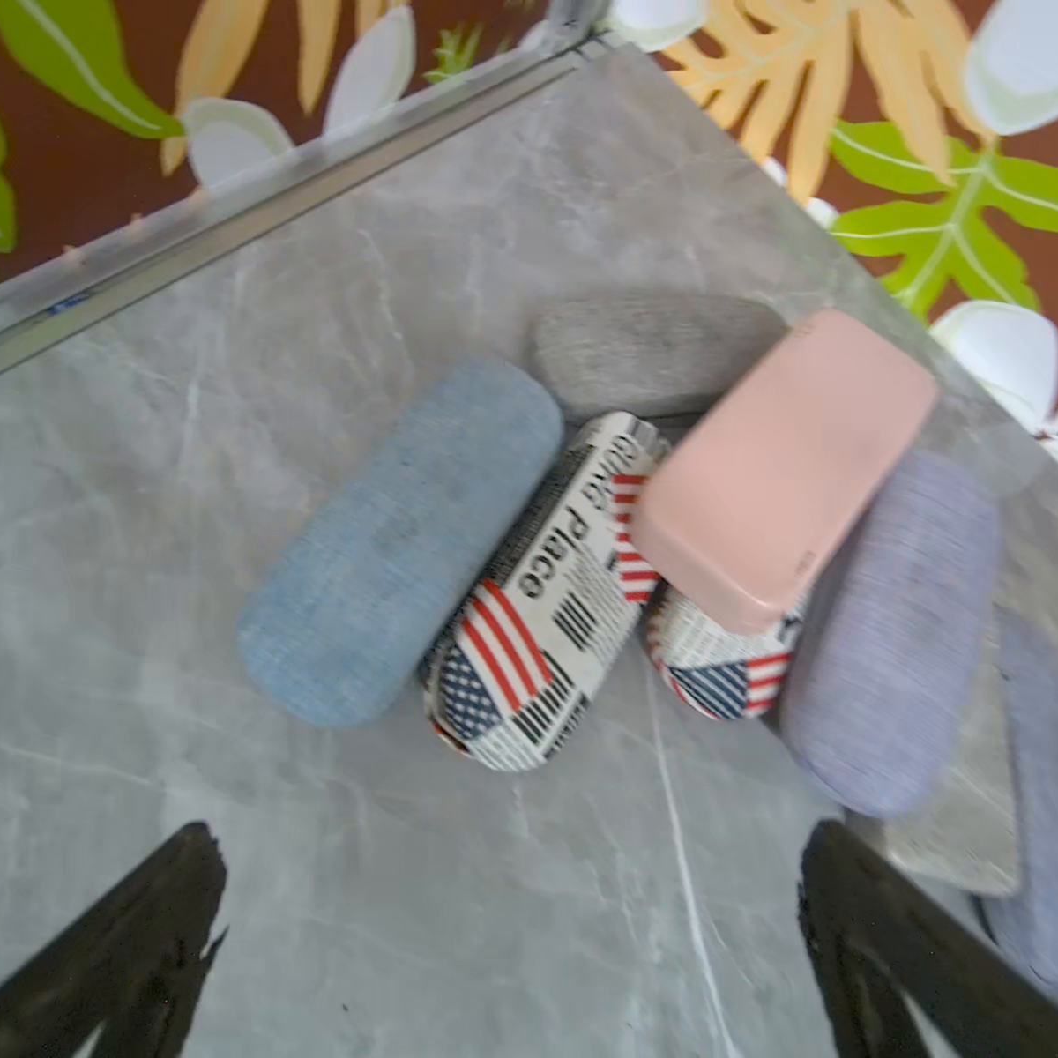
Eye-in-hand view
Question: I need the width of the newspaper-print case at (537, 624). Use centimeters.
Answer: roughly 6.4 cm

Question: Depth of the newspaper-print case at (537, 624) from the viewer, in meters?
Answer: Depth: 0.222 m.

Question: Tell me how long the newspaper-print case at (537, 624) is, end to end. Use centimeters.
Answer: That's around 15.9 cm.

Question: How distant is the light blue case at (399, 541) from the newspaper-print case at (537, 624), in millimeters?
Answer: ~58 mm

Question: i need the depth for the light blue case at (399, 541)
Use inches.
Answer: About 8.4 in from the camera.

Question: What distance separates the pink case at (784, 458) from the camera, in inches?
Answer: Approximately 9.6 in.

